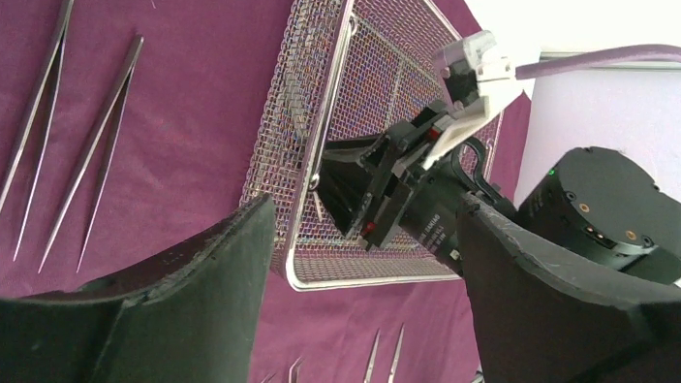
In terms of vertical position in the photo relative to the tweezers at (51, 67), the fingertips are further down.
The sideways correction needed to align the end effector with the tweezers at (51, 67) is 15.4 cm left.
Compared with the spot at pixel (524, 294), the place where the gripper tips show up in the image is higher.
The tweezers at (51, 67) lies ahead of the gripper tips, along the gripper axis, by 8.0 cm.
